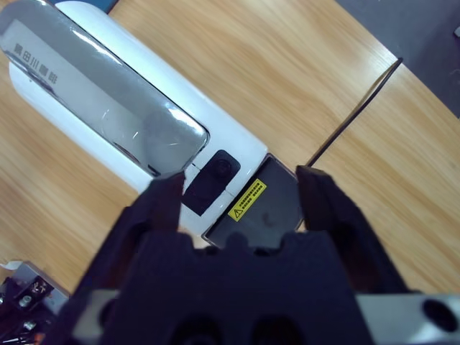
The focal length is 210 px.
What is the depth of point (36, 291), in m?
0.33
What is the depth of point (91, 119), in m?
0.15
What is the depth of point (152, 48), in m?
0.36
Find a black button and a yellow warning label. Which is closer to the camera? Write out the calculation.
Black button: at (214, 176), depth ≈ 15.1 cm
Yellow warning label: at (246, 200), depth ≈ 20.4 cm
Compare the depths: 15.1 < 20.4
Closer to the camera: black button
